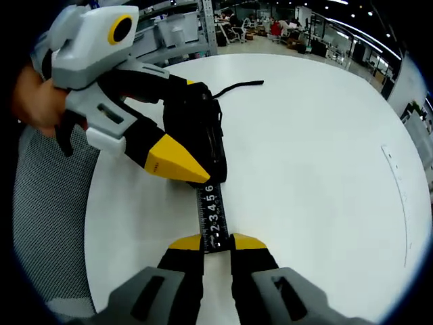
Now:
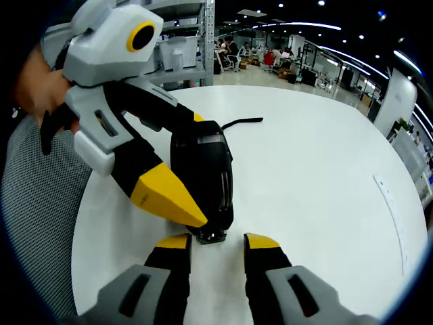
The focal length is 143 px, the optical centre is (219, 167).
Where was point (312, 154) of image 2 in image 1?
[316, 117]
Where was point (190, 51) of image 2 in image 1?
[190, 26]
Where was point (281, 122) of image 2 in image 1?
[285, 86]
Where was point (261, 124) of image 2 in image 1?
[263, 88]
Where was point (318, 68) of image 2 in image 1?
[328, 40]
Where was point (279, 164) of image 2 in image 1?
[281, 124]
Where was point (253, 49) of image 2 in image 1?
[258, 20]
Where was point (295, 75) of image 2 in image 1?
[305, 45]
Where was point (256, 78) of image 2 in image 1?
[264, 48]
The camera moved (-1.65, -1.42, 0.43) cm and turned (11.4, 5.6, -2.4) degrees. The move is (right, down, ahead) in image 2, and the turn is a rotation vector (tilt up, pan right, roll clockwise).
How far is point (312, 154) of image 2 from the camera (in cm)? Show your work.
Same point in image 1: (316, 117)
Lens distortion: too large to triangulate
Depth: about 21.4 cm
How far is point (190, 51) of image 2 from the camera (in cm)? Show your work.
Same point in image 1: (190, 26)
Lens distortion: too large to triangulate
Depth: about 75.2 cm
